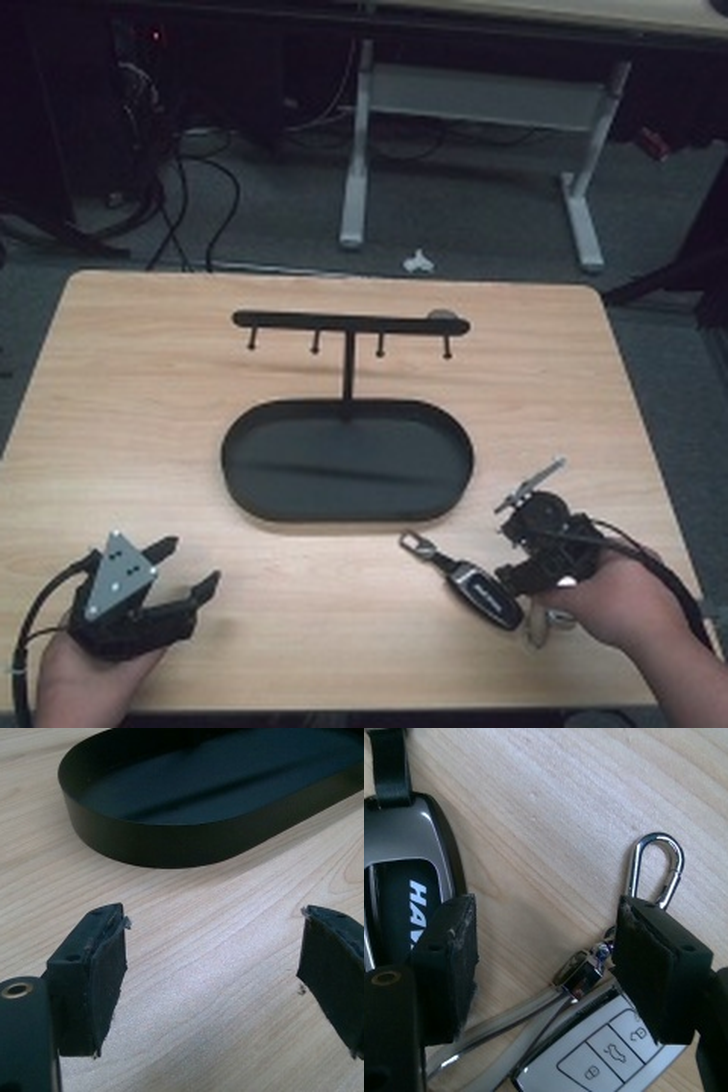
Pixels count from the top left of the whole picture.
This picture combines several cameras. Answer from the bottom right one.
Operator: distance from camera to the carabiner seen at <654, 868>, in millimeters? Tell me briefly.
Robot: Roughly 136mm from the viewpoint.
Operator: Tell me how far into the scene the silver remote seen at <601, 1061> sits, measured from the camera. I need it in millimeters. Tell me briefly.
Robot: 115mm or so.
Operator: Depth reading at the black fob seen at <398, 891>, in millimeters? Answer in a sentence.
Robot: That's 110mm.
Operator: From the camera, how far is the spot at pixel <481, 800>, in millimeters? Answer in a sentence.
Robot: The depth is 124mm.
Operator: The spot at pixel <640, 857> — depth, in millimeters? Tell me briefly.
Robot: 133mm.
